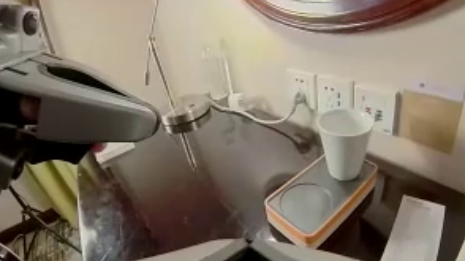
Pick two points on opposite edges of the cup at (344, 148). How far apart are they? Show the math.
Actual size ≈ 11.5 cm
Edge pixels: (344, 108), (344, 181)
Size in the image = 181 - 108 = 73 px
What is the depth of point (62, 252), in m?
1.155
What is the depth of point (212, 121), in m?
0.731
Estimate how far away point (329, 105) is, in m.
0.508
